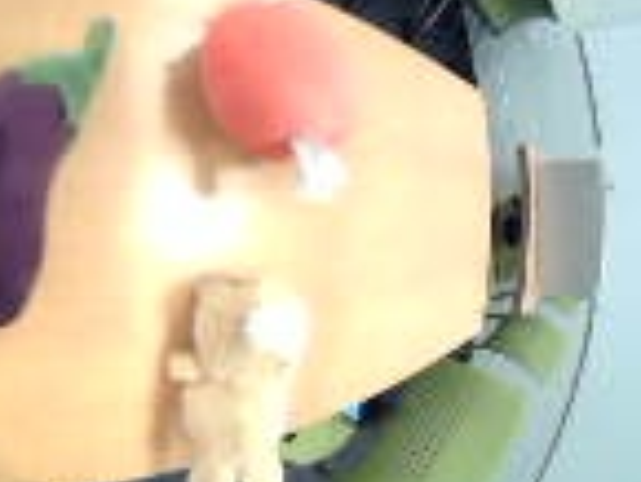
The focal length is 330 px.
nearest pick (the spot at pixel x=285, y=227, the spot at pixel x=50, y=395) - the spot at pixel x=50, y=395
nearest to cam (the spot at pixel x=408, y=218|the spot at pixel x=134, y=355) - the spot at pixel x=134, y=355
the spot at pixel x=134, y=355 → the spot at pixel x=223, y=218 length - 123 millimetres
closer: the spot at pixel x=223, y=218 or the spot at pixel x=377, y=223 - the spot at pixel x=223, y=218
the spot at pixel x=187, y=174 depth value - 223 millimetres
